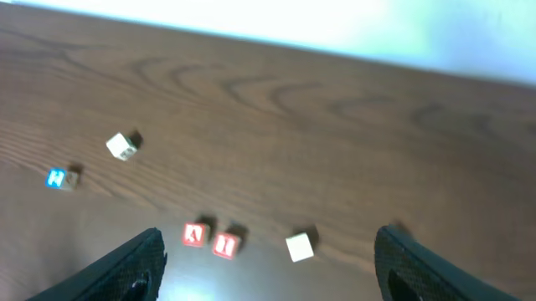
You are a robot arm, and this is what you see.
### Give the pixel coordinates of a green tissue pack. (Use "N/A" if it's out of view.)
N/A

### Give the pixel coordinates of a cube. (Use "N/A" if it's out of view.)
(195,236)

